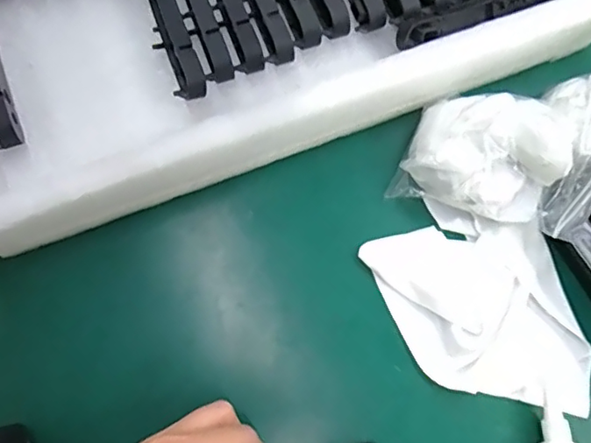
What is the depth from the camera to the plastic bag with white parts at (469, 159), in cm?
36.7
